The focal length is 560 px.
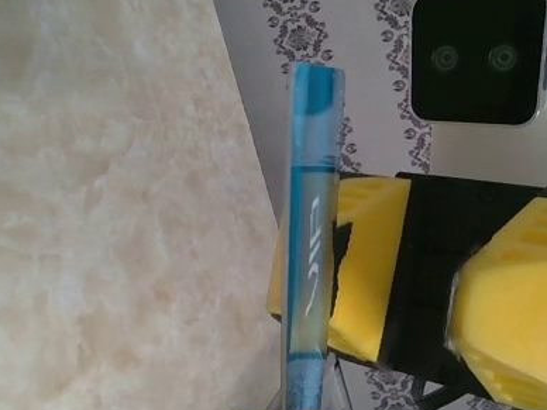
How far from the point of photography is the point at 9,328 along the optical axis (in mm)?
317

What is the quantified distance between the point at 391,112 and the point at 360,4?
0.430 ft

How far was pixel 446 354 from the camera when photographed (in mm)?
178

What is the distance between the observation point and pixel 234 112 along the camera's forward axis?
25.97 inches

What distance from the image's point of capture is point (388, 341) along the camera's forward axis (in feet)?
0.571

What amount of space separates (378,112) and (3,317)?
505 mm

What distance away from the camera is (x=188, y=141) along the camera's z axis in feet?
1.799

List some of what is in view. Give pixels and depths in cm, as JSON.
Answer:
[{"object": "card", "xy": [309, 237], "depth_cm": 8.0}]

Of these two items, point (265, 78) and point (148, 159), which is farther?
point (265, 78)

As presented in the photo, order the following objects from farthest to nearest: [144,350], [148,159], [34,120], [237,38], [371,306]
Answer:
1. [237,38]
2. [148,159]
3. [144,350]
4. [34,120]
5. [371,306]

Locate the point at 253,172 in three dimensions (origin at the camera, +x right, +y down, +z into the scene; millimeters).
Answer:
(-24, -38, 671)

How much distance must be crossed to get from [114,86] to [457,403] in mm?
601

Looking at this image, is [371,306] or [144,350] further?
[144,350]

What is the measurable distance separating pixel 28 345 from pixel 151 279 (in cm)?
13.3

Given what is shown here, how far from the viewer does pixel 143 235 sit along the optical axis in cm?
44.9

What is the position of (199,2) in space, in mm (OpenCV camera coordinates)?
(-82, -225, 633)

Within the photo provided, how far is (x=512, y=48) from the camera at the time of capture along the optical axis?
17.2 centimetres

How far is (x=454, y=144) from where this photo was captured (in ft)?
0.629
